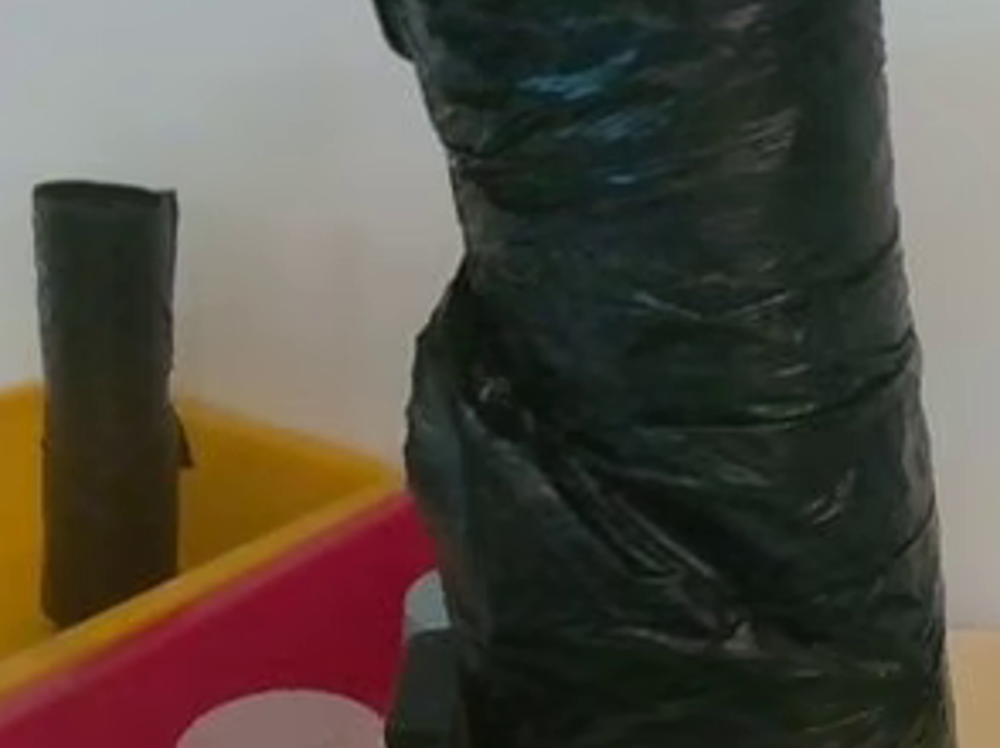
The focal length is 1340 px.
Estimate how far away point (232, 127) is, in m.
0.513
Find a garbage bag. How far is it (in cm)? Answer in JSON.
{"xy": [675, 477], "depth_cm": 14.0}
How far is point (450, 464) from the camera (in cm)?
14.9
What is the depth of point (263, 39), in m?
0.496
